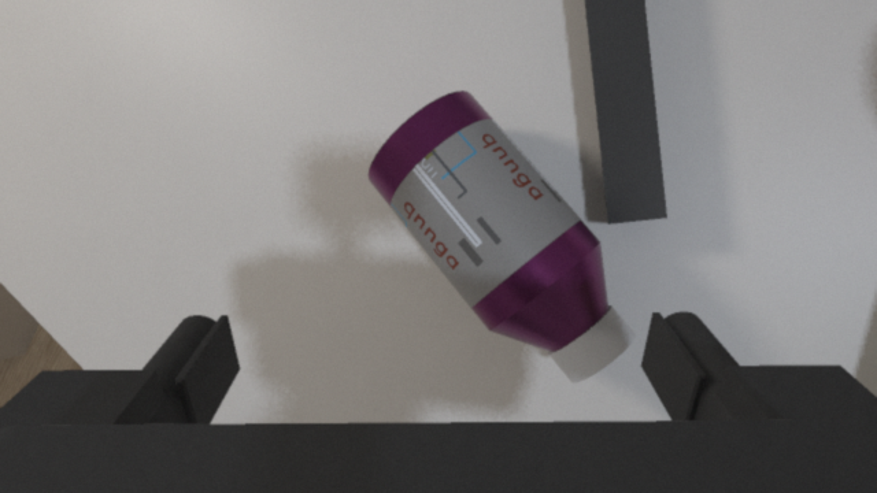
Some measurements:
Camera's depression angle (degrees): 71°
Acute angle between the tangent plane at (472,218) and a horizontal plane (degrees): 2°
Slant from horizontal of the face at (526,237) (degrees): 24°
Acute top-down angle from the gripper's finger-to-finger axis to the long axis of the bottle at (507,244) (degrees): 50°
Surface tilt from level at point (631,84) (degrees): 0°
